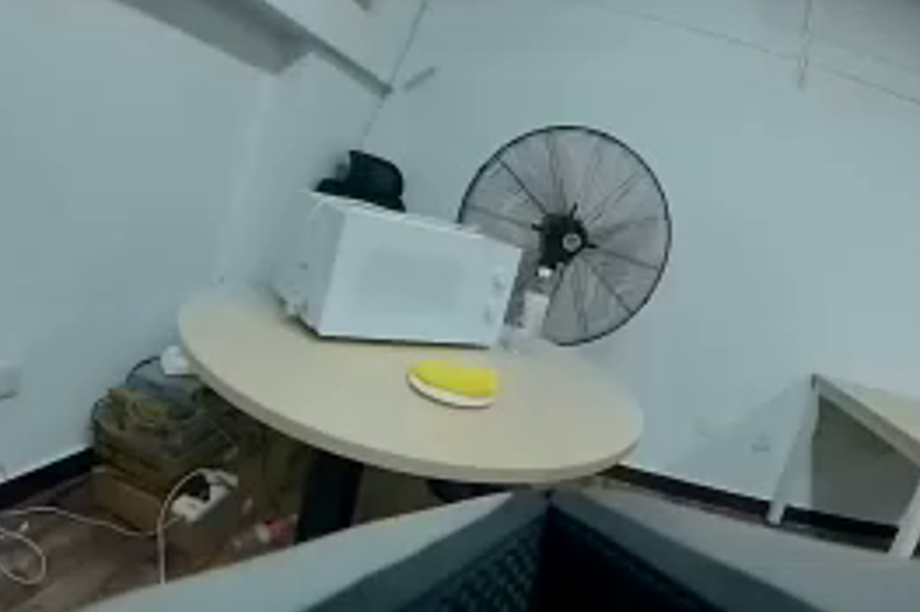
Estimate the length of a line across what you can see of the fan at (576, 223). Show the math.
Actual size ≈ 77.4 cm
Edge pixels: (516, 141), (640, 311)
Size in the image = √((640 − 516)² + (311 − 141)²) = 210 px
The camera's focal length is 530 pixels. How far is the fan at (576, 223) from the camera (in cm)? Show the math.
Distance = focal length × actual size ÷ size in the image = 530 × 77.4 ÷ 210 = 195.3 cm
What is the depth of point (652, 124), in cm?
230.6
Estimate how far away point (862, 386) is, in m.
2.142
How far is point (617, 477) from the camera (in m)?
2.337
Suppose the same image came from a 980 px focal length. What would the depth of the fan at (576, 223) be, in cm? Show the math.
Distance = focal length × actual size ÷ size in the image = 980 × 77.4 ÷ 210 = 361.2 cm
